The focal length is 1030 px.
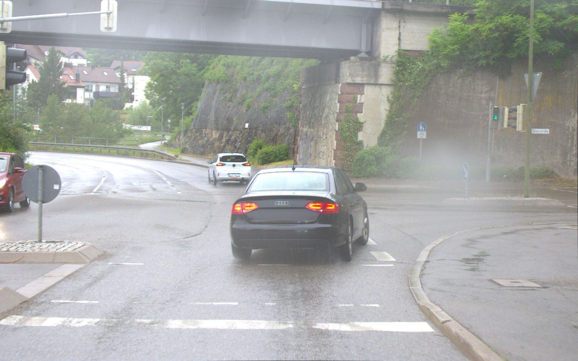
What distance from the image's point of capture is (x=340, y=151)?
4922 cm

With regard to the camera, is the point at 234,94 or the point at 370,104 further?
the point at 234,94

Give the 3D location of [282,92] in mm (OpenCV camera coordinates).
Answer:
(-294, -5518, 68108)

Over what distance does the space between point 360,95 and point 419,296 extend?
36.8 meters

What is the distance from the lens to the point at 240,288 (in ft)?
39.8

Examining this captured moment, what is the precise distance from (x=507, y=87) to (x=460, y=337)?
37.7m

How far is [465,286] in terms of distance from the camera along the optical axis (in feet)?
40.1

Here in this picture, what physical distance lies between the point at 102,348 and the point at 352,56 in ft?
147

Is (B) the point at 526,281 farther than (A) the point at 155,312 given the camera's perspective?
Yes

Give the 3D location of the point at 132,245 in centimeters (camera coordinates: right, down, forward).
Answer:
(-263, 116, 1754)

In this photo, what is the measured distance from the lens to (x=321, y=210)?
14175 millimetres

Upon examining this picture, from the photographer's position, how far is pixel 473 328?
8.97 m

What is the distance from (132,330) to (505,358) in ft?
11.0

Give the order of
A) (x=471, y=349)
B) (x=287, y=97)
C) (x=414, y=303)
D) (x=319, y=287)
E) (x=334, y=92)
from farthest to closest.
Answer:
(x=287, y=97) → (x=334, y=92) → (x=319, y=287) → (x=414, y=303) → (x=471, y=349)

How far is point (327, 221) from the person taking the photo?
46.0 ft

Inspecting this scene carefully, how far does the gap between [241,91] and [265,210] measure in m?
64.0

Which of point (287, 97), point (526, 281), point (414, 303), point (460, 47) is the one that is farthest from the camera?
point (287, 97)

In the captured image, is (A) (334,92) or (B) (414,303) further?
(A) (334,92)

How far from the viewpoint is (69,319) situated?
9.55 metres

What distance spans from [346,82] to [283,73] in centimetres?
2027

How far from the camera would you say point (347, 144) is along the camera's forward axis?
4810 cm

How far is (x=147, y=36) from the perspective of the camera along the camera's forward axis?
46.7 m

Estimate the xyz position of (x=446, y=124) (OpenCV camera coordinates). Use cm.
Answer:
(720, -236, 4659)
